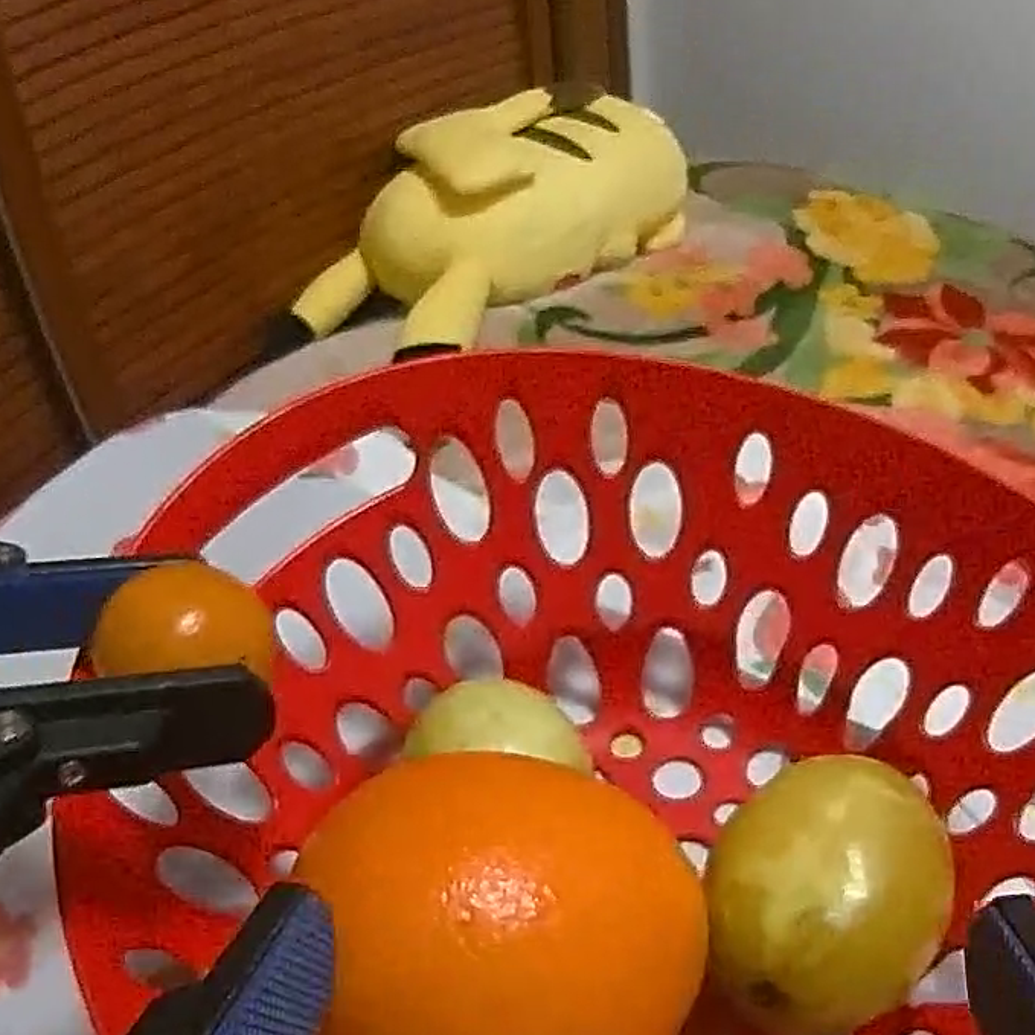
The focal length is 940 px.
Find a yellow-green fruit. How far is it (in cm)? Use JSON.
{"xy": [828, 890], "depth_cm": 18.1}
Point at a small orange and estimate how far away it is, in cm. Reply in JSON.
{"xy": [180, 622], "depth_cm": 15.3}
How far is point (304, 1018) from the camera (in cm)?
10.1
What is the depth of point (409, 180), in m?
0.847
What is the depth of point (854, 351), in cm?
93.5
